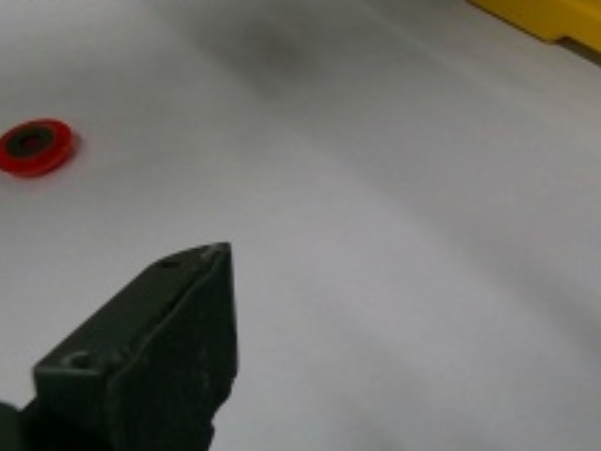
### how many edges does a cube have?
A cube has 12 edges.

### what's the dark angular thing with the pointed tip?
It looks like one of the gripper's own fingers or jaws.

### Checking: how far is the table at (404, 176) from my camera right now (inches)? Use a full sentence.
The table at (404, 176) is at a depth of 8.9 inches.

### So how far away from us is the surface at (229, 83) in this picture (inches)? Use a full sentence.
The surface at (229, 83) appears at a camera distance of 10.8 inches.

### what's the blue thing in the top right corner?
The thing in the top right corner is yellow, not blue, and only part of it is in view.

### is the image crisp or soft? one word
Soft

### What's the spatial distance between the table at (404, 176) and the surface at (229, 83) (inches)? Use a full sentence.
The table at (404, 176) and the surface at (229, 83) sit about 3.7 inches from each other.

